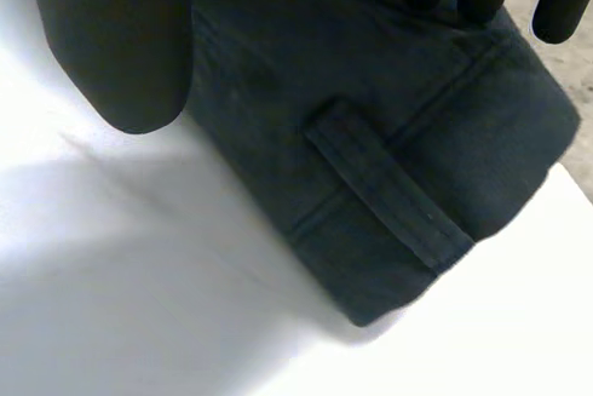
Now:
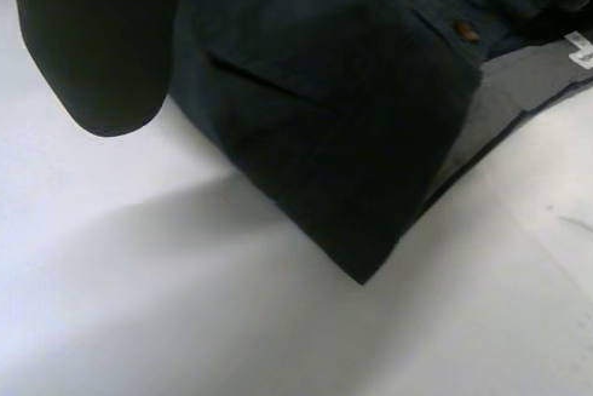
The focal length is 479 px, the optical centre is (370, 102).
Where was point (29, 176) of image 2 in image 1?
out of view
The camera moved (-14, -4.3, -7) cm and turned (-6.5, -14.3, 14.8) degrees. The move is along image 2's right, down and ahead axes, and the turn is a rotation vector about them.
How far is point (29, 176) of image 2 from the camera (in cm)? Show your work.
Match in image 1: out of view, so can't triangulate
Depth by eye ≈ 27.4 cm
